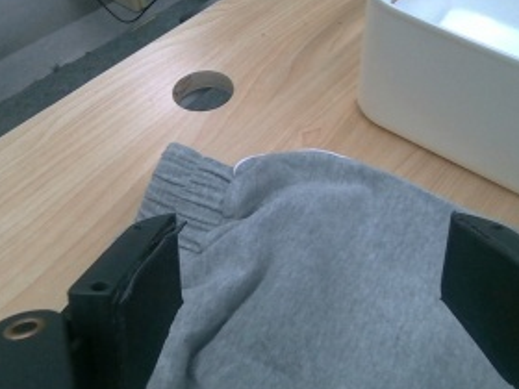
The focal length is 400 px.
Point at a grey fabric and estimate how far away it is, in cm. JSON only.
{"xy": [321, 349], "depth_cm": 17.3}
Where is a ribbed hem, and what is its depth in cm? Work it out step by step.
Pixel: (191, 178)
Edges: (151, 182), (222, 215)
Size in pixels = √((222 − 151)² + (215 − 182)²) = 78 px
True size ≈ 4.0 cm
Depth = focal length × true size / size in pixels = 400 × 4.0 / 78 = 20.5 cm
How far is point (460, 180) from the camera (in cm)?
27.0
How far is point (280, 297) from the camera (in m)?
0.179
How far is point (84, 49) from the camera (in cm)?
134.5
